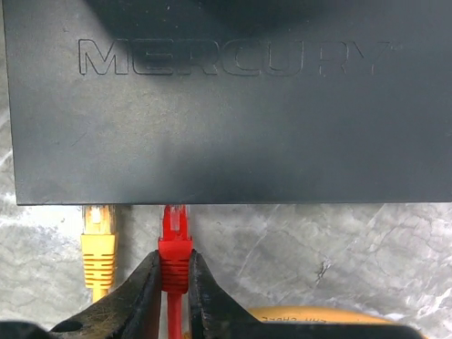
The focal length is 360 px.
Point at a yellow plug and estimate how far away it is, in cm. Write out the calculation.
Location: (98, 237)
Endpoints: (82, 254), (115, 254)
Size in pixels = 115 - 82 = 33 px
True size ~ 1.3 cm
Depth = focal length * true size / size in pixels = 360 * 1.3 / 33 = 14.2 cm
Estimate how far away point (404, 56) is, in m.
0.122
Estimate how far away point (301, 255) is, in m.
0.159
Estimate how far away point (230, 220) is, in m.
0.156
